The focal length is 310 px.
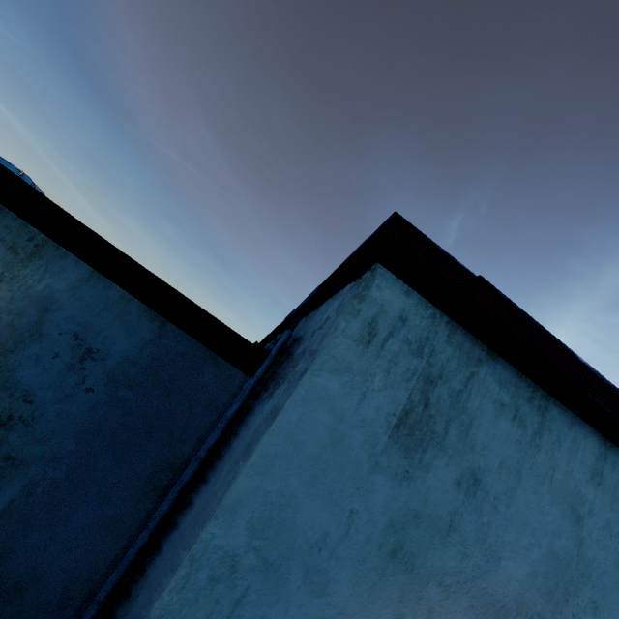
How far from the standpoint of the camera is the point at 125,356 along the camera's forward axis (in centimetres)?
268

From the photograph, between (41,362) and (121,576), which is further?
(41,362)

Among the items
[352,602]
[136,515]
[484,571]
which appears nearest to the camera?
[352,602]

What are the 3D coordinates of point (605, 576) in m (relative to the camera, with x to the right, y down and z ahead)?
(1.55, 1.40, 1.62)

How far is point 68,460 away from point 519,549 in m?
3.07

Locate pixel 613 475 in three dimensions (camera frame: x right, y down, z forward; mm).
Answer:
(1742, 950, 1772)

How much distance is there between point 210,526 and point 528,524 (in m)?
1.56

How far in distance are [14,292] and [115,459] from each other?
1.62 meters

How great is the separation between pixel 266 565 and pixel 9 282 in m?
2.95

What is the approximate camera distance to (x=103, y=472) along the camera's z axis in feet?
8.11

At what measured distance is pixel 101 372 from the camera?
8.55ft

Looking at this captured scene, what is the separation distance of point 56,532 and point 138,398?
3.47ft

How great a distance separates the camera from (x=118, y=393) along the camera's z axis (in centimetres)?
261

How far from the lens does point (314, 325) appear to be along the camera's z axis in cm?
217

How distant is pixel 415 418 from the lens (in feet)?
5.02

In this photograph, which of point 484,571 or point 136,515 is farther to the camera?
point 136,515

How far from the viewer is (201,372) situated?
111 inches

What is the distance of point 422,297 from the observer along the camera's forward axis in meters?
1.69

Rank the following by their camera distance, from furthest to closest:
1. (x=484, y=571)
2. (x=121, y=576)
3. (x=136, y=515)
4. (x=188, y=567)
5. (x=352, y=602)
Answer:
(x=136, y=515) > (x=121, y=576) > (x=484, y=571) > (x=352, y=602) > (x=188, y=567)

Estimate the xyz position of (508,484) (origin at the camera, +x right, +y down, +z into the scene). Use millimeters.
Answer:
(1020, 896, 1588)

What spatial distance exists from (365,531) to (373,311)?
99cm

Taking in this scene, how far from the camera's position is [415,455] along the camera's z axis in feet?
4.90
